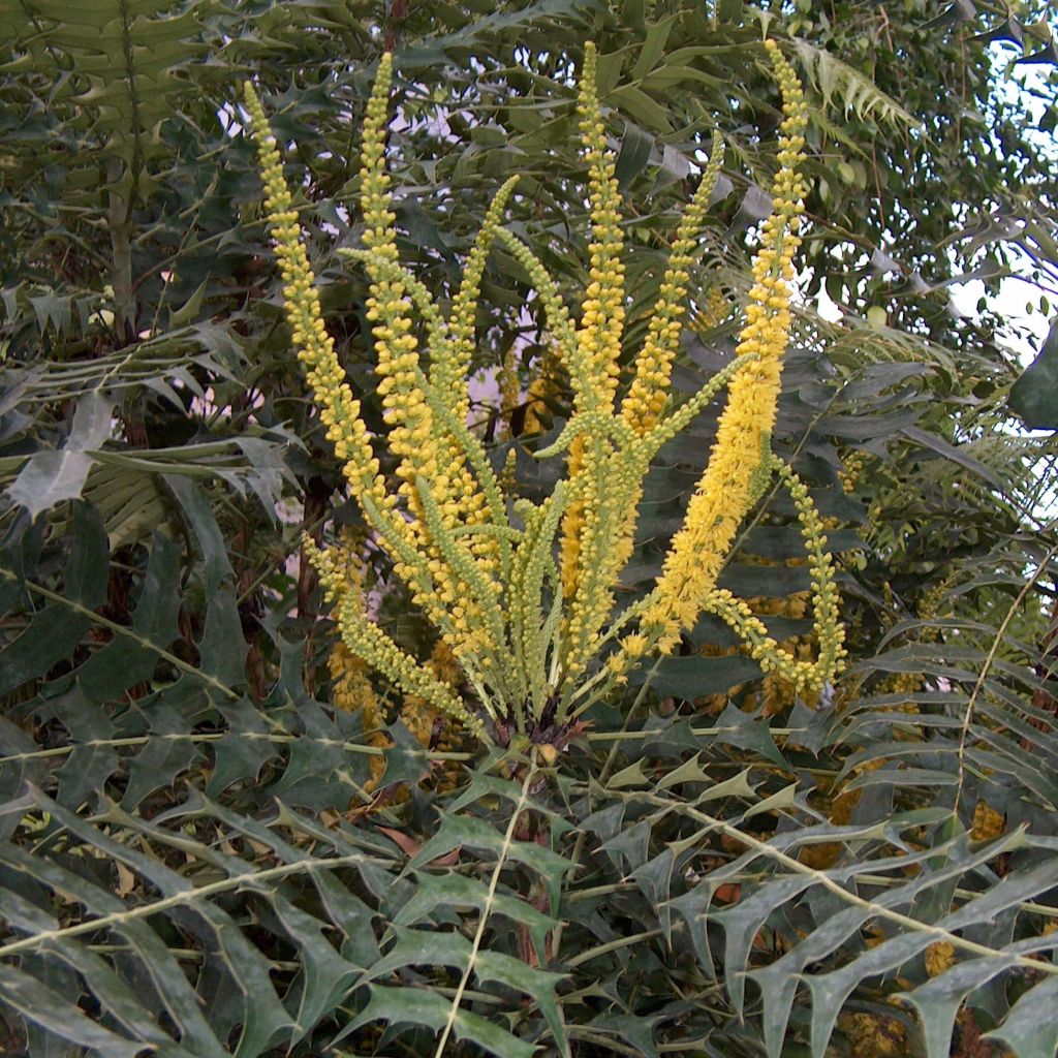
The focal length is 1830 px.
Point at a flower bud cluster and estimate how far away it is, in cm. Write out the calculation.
Position in the image: (744, 396)
Endpoints: (667, 650), (795, 74)
Span in the image = √((795 − 667)² + (650 − 74)²) = 590 px
Real span ≈ 28.0 cm
Distance from the camera = focal length × real span ÷ span in the image = 1830 × 28.0 ÷ 590 = 86.8 cm
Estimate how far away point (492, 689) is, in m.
0.945
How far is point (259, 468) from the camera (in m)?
0.816
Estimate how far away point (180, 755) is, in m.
0.905
